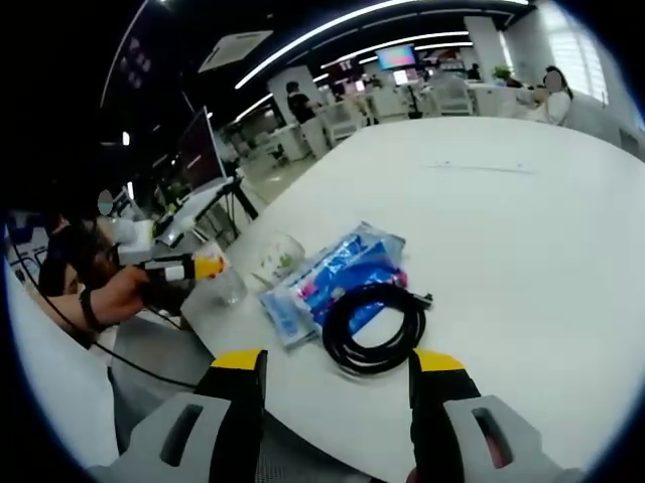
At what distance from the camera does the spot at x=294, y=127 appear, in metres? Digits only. 3.5
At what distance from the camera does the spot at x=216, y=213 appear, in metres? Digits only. 1.8
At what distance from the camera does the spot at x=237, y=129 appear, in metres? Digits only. 4.3
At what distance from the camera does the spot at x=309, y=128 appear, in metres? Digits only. 3.1
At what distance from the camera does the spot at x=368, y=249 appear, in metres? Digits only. 0.3
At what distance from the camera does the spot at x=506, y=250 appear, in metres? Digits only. 0.2
